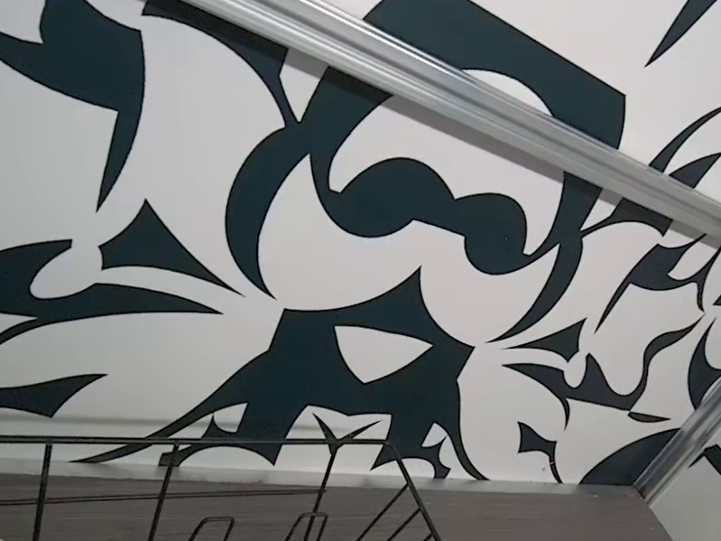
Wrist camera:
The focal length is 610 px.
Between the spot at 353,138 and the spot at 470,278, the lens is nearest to the spot at 353,138.
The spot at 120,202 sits 18.9in from the camera.
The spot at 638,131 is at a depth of 23.2in.
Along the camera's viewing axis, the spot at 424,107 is 20.4in out.
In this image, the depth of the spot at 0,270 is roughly 18.7in.
